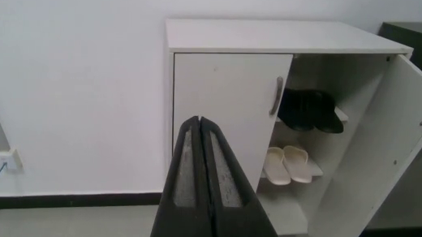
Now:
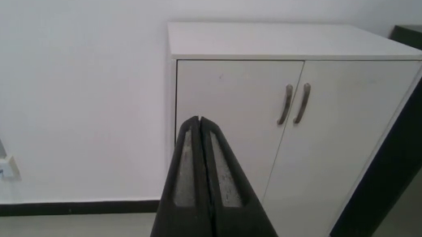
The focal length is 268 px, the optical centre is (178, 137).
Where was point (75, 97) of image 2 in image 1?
[76, 92]
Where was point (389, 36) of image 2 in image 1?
[377, 32]
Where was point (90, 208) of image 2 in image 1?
[91, 201]
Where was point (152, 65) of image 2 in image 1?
[150, 60]
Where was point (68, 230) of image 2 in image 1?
[70, 221]
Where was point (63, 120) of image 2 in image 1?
[65, 114]
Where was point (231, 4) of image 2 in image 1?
[226, 2]
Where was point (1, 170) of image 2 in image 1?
[5, 163]
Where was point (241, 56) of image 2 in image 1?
[234, 49]
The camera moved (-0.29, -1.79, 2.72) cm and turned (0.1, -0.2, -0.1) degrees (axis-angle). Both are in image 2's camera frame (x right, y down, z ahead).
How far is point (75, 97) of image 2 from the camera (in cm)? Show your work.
In image 1: (76, 92)
Lens distortion: small
Corrected for the turn = (76, 92) rotated by (-0.1, 0.2, 0.1) degrees = (77, 92)
Shift in y = 92 − 97 = -5 px, too small to triangulate
Depth ≈ 66.0 cm
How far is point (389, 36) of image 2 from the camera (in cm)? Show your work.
In image 1: (377, 32)
Lens distortion: small
Corrected for the turn = (377, 32) rotated by (-0.1, 0.2, 0.1) degrees = (379, 33)
Shift in x = 379 − 389 = -10 px
Pixels from centre = 379 − 178 = 201 px
Depth = (focal length × move right − pixels from centre × move ahead) ÷ shift = (268 × (-0.29) − 201 × 2.72) ÷ (-10) = (-77.72 − 546.72) ÷ (-10) = -624.44 ÷ (-10) = 62.4 cm
